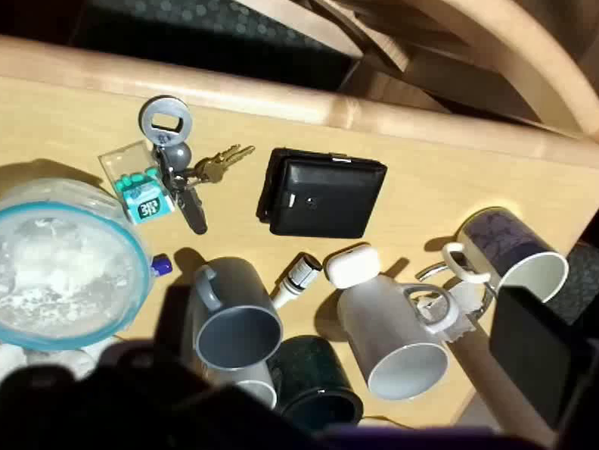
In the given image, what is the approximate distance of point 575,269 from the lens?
4.289 feet

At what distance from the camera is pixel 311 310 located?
67.6 cm

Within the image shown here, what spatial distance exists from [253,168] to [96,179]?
0.150 metres

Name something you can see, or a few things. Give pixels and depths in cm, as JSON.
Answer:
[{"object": "blue mug", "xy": [311, 373], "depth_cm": 64.6}]

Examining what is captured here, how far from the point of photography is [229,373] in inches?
23.57

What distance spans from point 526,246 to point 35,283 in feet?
1.574

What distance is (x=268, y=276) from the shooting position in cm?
62.8

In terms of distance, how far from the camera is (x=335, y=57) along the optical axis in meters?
0.841

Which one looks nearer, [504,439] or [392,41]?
[504,439]

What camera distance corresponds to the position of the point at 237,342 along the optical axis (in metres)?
0.579

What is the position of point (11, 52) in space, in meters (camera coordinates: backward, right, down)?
(-0.423, -0.228, -0.137)

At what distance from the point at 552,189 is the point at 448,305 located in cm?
19.7

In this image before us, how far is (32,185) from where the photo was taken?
437mm

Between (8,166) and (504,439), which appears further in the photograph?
(8,166)

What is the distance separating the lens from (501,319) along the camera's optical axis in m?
0.160

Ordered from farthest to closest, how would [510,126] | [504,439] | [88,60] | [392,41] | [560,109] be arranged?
[392,41] → [510,126] → [560,109] → [88,60] → [504,439]

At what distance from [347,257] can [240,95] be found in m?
0.226

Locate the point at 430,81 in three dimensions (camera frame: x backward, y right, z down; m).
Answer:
(-0.713, 0.159, -0.176)
